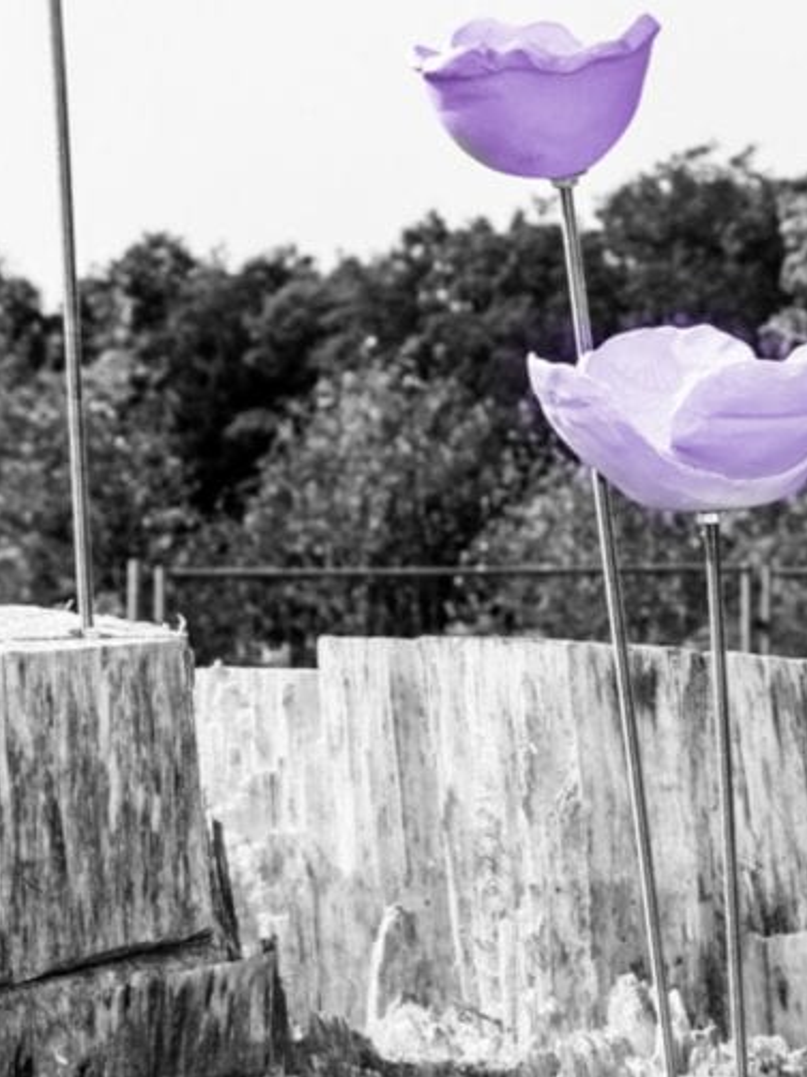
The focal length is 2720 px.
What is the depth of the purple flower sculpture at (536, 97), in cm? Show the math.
Opposite edges: (413, 69), (650, 69)
Physical span ≈ 26.0 cm
Apparent span = 650 - 413 = 237 px
Depth = focal length × physical span / apparent span = 2720 × 26.0 / 237 = 298.4 cm
